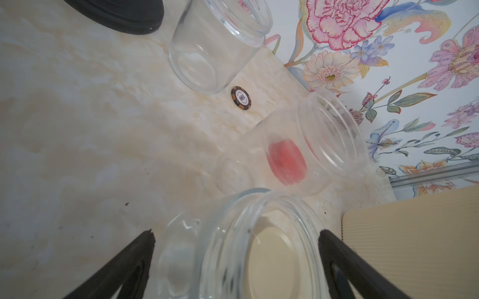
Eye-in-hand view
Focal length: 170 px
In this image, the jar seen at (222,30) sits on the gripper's left.
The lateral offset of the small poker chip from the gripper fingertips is 0.5cm to the right.
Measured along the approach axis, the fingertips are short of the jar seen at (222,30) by 11.7cm.
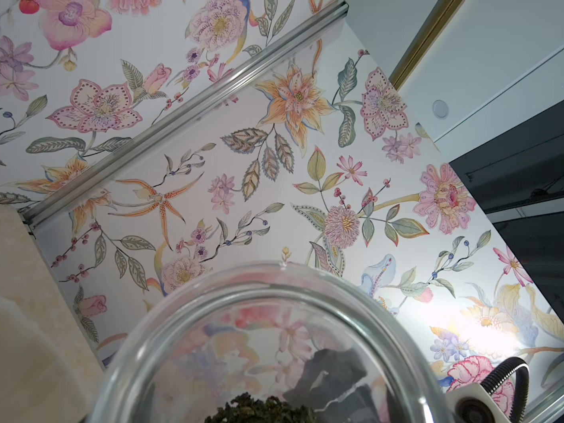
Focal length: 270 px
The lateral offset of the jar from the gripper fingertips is 0.3cm to the left.
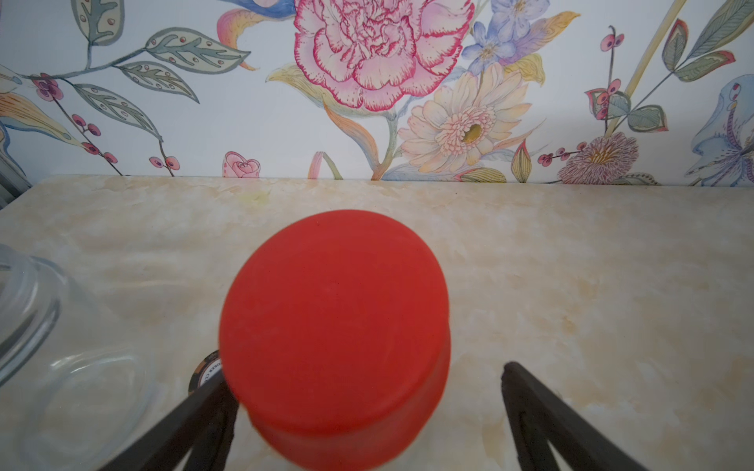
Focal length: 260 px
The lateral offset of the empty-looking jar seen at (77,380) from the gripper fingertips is 19.8cm to the left.
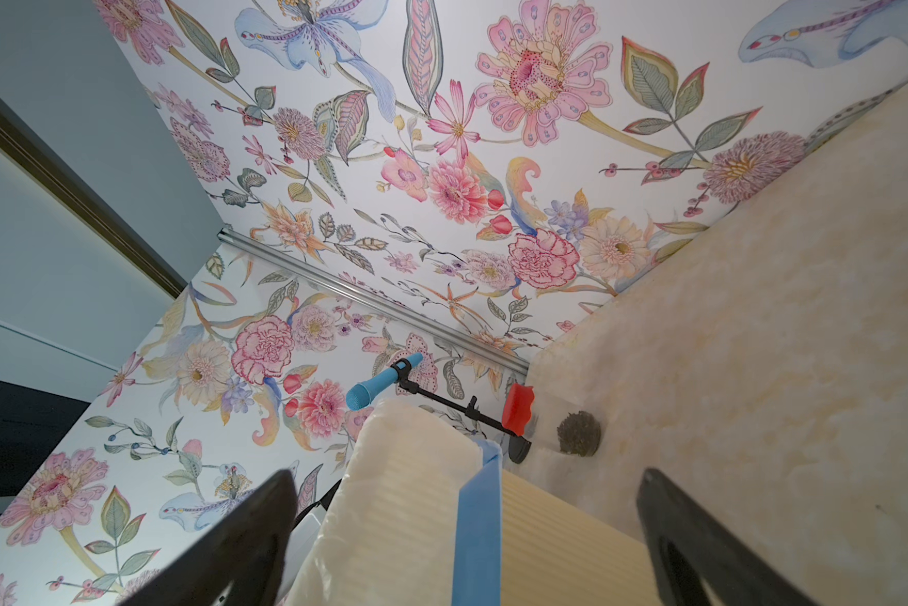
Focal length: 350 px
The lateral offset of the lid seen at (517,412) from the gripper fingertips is 7.3cm to the right.
